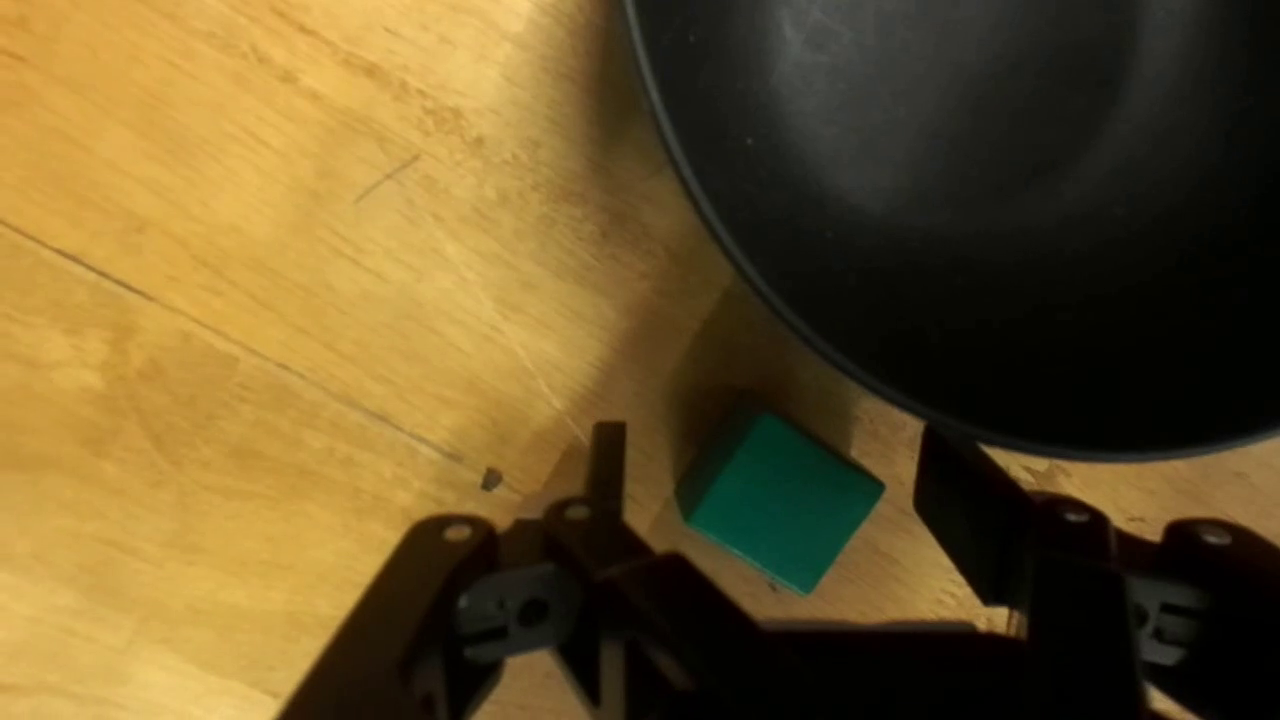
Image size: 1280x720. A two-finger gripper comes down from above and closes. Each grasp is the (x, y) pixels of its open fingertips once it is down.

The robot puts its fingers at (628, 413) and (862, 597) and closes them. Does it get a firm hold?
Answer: Yes

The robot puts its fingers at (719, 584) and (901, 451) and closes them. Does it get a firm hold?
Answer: No

